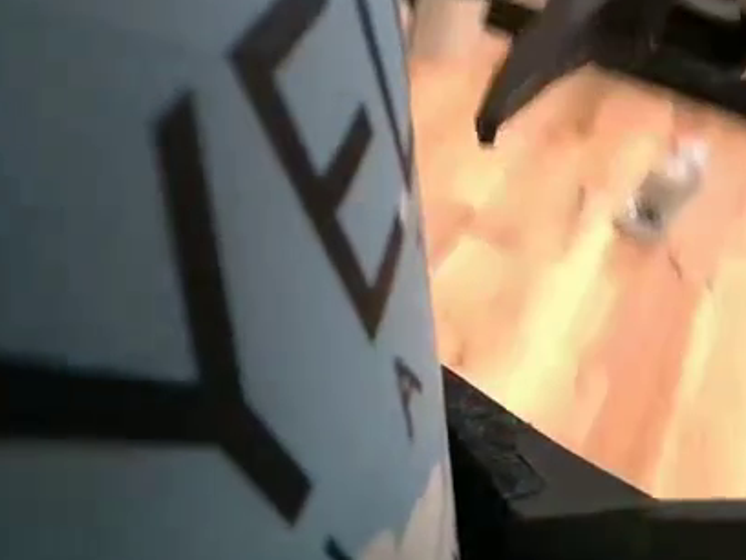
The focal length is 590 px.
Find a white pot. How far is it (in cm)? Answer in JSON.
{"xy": [450, 4], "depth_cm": 59.2}
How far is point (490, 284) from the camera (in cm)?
42.2
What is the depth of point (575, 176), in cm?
52.3
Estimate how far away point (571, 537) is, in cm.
4.3
